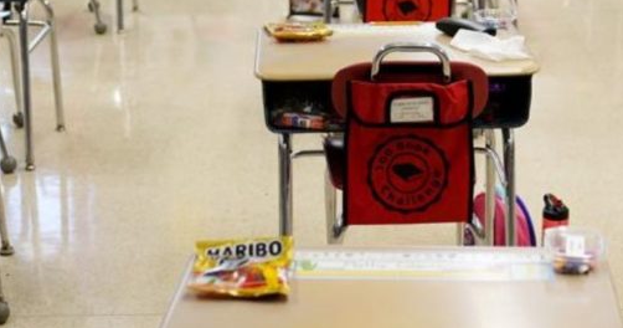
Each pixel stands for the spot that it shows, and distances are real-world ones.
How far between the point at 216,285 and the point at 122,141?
3007 mm

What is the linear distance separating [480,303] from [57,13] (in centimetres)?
532

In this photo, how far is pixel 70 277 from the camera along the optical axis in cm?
384

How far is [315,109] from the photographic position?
3328 mm

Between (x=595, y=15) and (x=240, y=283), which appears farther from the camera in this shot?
(x=595, y=15)

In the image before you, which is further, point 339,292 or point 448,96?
point 448,96

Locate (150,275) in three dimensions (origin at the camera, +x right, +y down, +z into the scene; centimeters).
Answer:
(-49, 34, 384)

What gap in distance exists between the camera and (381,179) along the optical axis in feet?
10.4

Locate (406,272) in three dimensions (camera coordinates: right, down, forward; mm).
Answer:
(162, 185, 2119)

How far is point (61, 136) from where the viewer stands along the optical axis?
505 cm

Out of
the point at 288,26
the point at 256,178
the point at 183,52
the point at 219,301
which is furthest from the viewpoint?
the point at 183,52

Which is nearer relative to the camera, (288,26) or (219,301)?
(219,301)

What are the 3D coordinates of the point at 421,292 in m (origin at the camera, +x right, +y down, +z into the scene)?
(0.18, 0.21, 2.04)

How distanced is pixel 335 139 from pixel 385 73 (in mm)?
528

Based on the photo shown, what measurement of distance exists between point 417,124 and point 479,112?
0.16 meters

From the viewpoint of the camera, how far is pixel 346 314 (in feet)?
6.48

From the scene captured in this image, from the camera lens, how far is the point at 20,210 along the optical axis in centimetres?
435

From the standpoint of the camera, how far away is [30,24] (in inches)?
191

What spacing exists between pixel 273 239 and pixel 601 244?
0.57 metres

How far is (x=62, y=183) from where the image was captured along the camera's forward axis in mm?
4574

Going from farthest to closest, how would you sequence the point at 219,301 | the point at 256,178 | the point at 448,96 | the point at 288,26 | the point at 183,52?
the point at 183,52, the point at 256,178, the point at 288,26, the point at 448,96, the point at 219,301

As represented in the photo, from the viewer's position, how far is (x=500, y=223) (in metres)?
3.53

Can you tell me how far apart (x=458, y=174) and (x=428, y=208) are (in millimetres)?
121
